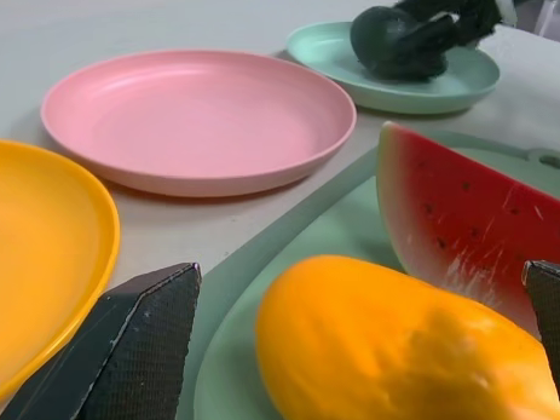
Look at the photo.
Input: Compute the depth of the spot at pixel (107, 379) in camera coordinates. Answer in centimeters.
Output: 6.3 cm
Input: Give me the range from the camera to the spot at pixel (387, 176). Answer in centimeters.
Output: 20.5 cm
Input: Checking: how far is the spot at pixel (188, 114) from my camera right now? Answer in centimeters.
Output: 34.1 cm
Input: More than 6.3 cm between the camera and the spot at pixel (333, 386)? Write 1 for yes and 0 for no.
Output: 1
